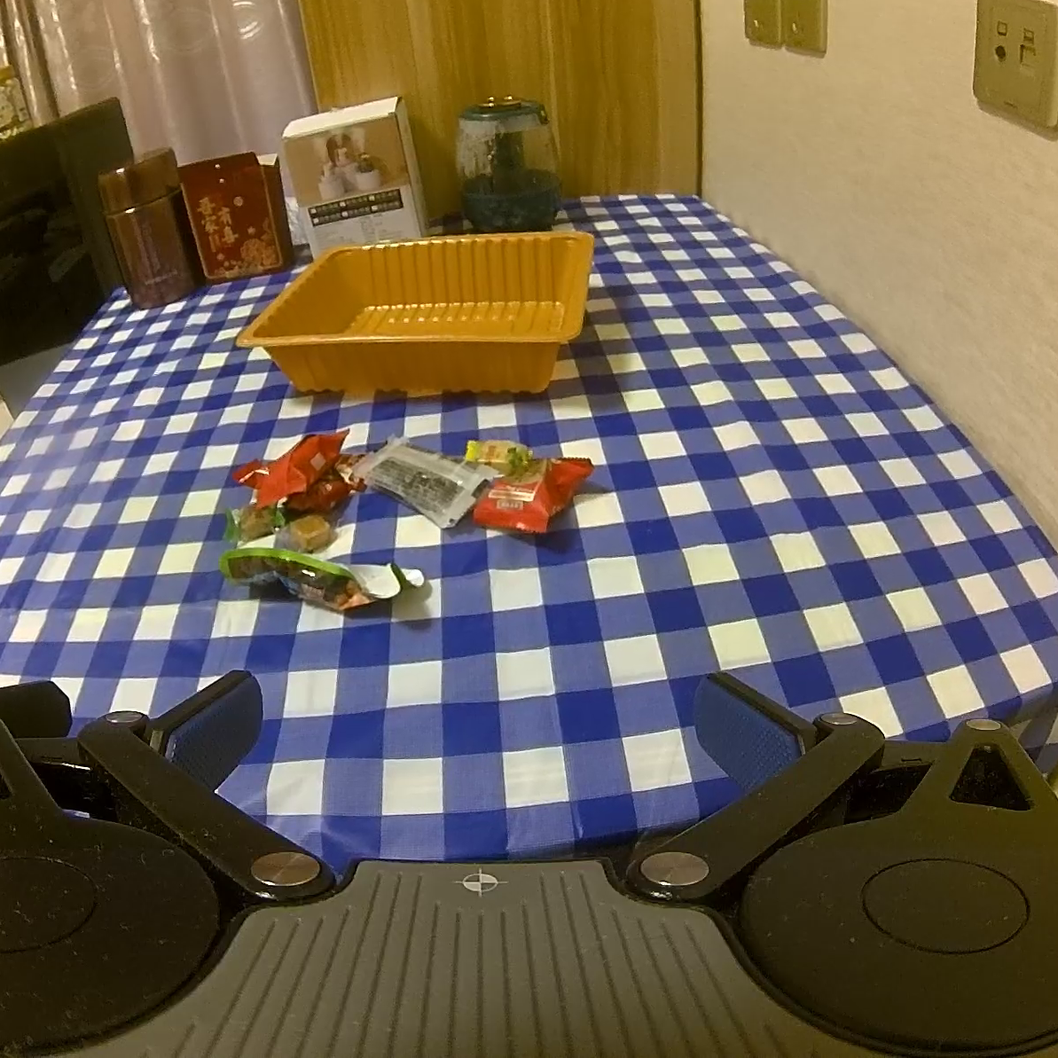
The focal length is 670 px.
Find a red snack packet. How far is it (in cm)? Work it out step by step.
Position in the image: (522, 503)
Edge pixels: (514, 475), (557, 512)
Span in pixels = sqrt((557 - 514)^2 + (512 - 475)^2) = 57 px
True span: about 3.4 cm
Depth = focal length * true span / span in pixels = 670 * 3.4 / 57 = 40.0 cm
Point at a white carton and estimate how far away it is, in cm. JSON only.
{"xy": [349, 159], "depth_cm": 65.2}
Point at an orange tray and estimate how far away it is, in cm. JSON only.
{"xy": [438, 315], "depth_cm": 62.5}
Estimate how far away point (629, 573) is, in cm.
36.1
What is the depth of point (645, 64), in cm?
70.9
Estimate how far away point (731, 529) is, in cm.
37.4
